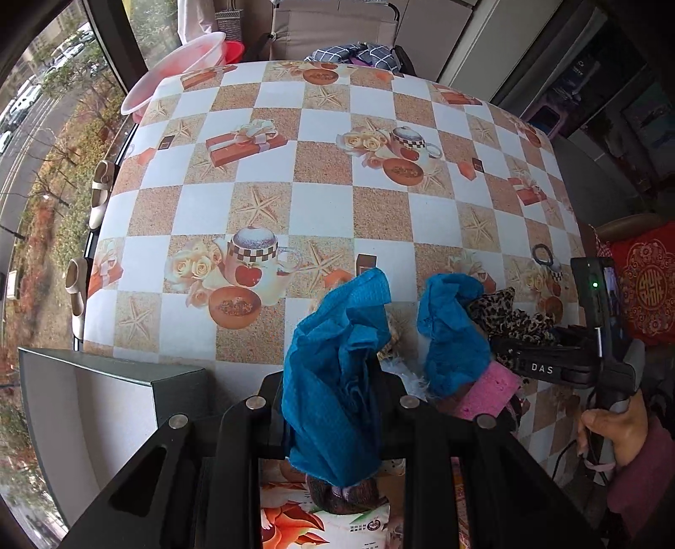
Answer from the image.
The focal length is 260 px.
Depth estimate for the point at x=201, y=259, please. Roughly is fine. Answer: about 24 centimetres
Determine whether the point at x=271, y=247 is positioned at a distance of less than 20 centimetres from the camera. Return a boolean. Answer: false
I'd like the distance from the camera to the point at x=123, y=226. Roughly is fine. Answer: about 23 centimetres
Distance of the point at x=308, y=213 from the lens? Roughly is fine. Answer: about 26 centimetres
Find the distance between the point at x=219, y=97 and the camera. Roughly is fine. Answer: about 27 centimetres
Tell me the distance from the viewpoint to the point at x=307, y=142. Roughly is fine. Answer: about 28 centimetres
